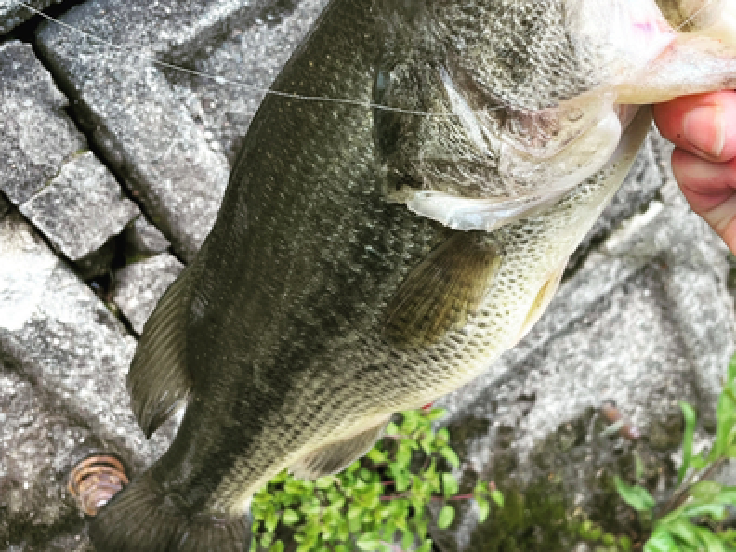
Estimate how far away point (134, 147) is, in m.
0.331
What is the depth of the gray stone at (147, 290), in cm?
35.6
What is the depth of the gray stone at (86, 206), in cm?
32.6
